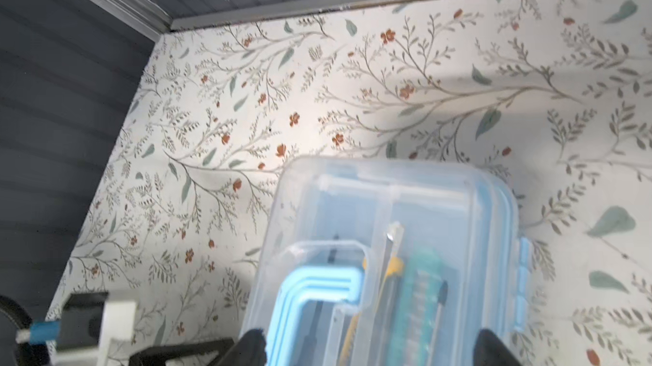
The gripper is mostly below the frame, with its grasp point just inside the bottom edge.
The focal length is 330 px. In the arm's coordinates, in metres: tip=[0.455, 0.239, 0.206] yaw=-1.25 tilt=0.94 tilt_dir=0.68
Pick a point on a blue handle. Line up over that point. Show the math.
Blue handle: at (314, 283)
Spot straight below the gripper: (446, 327)
Gap right in the picture ≈ -0.071 m
Gap up in the picture ≈ 0.024 m
Picture right, in the arm's axes = (cos(yaw), sin(yaw)) = (cos(-1.25), sin(-1.25)) = (0.315, -0.949)
Picture up, in the arm's axes = (-sin(yaw), cos(yaw)) = (0.949, 0.315)
Move = gap right × picture right + gap up × picture up = -0.071 × (0.315, -0.949) + 0.024 × (0.949, 0.315) = (0.000, 0.075) m
Goal = tip + move = (0.455, 0.239) + (0.000, 0.075) = (0.455, 0.314) m
Distance to move = √(0.000² + 0.075²) = 0.075 m
Lined up to begin with (within 0.02 m)? 0.075 ≥ 0.02, so no
